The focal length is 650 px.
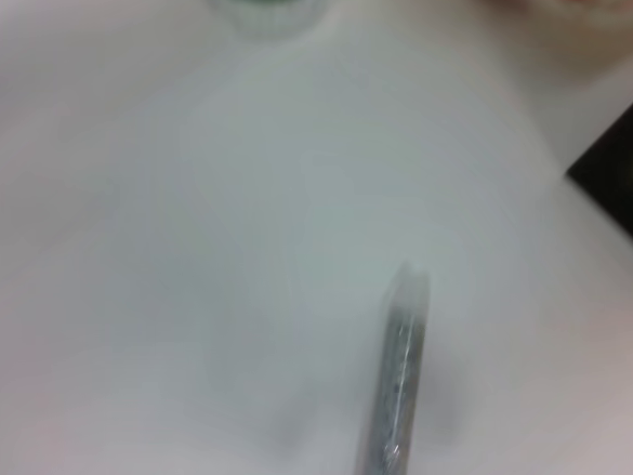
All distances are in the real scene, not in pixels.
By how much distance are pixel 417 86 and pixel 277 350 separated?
13.2 cm

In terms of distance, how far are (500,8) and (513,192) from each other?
0.306ft

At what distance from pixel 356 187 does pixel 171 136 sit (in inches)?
3.18

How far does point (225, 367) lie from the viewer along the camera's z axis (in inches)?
9.66

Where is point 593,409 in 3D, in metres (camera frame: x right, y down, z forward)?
(0.103, 0.064, 0.246)

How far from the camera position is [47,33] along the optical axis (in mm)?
291

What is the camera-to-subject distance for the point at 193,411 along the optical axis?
0.239 metres

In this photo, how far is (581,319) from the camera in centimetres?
25.8

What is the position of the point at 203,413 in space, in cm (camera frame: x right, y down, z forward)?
(-4.1, 6.4, 23.9)

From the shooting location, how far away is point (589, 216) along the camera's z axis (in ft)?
0.896

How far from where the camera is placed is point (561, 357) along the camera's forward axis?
252mm

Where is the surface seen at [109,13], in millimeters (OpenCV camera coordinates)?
(-92, -100, 296)

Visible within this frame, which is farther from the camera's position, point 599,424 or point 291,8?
point 291,8

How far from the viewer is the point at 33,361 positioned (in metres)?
0.243

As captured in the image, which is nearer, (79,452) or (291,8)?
(79,452)

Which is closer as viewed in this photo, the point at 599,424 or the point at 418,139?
the point at 599,424

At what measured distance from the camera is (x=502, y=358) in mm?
251

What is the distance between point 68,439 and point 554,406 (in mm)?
177

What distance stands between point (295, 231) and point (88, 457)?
0.368 ft

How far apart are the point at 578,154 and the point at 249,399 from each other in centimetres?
17.2

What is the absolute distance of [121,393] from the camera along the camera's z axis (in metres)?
0.241
